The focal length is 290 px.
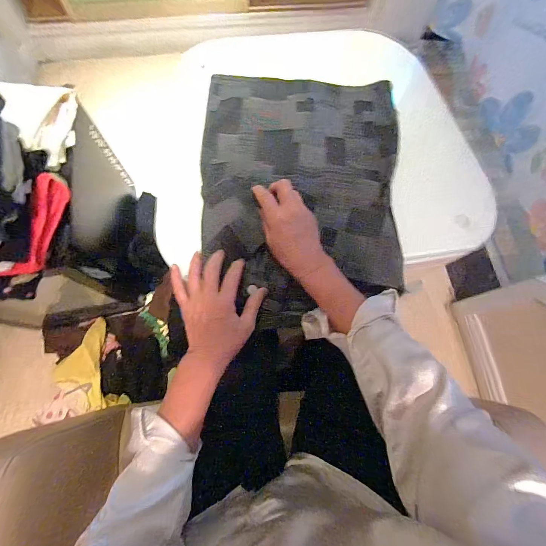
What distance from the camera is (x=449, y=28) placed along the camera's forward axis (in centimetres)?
112.0

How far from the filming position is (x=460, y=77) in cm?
112.7

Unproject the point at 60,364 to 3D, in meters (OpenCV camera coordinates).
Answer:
(-0.593, 0.256, 0.810)

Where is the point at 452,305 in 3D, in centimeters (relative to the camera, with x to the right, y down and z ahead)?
(62.2, 11.3, 100.1)

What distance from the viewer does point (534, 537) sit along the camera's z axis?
182mm

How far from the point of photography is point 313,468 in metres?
0.393

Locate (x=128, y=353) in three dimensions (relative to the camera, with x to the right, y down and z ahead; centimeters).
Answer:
(-42.3, 23.6, 85.0)

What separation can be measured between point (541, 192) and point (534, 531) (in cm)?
105.4

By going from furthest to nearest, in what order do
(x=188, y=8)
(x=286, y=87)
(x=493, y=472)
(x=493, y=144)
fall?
(x=188, y=8) → (x=493, y=144) → (x=286, y=87) → (x=493, y=472)

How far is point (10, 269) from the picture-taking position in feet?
1.586

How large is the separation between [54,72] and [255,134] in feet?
3.920

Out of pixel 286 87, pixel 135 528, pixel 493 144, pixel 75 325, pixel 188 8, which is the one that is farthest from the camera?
pixel 188 8

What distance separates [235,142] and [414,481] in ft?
1.730

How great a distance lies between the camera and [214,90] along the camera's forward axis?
0.533 meters

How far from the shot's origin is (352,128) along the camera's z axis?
1.737ft

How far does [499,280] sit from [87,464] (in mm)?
1325

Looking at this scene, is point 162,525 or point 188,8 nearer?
point 162,525

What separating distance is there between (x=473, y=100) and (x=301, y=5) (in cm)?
80.0

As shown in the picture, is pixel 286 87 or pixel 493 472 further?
pixel 286 87

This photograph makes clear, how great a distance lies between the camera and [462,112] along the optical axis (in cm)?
112.3

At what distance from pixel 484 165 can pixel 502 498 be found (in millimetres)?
1249

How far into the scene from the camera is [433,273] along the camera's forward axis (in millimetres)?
1018

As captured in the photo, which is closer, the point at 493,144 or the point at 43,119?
the point at 43,119
